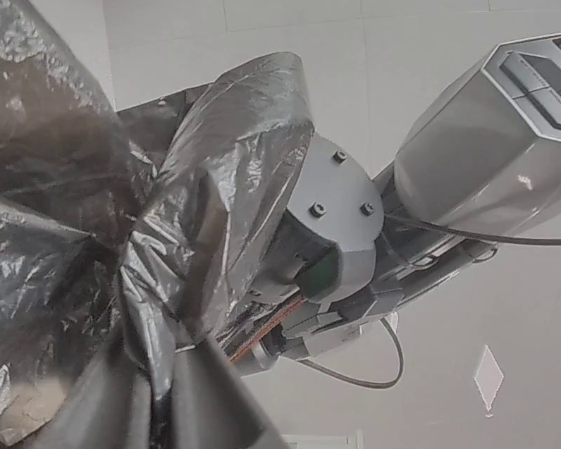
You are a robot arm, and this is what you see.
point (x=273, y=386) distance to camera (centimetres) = 139
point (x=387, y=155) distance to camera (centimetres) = 111
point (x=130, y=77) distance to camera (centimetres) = 101
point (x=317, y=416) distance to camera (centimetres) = 143
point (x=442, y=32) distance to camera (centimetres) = 97
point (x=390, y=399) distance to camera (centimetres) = 149
